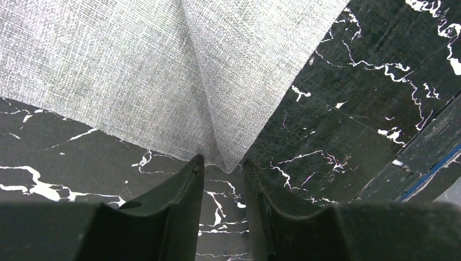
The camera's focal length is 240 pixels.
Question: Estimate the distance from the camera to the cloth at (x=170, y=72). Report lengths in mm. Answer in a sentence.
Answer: The estimated depth of the cloth from the camera is 116 millimetres.

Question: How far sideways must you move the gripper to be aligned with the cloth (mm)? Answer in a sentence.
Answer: The horizontal offset in the image from the tool tip to the cloth is 25 millimetres to the left.

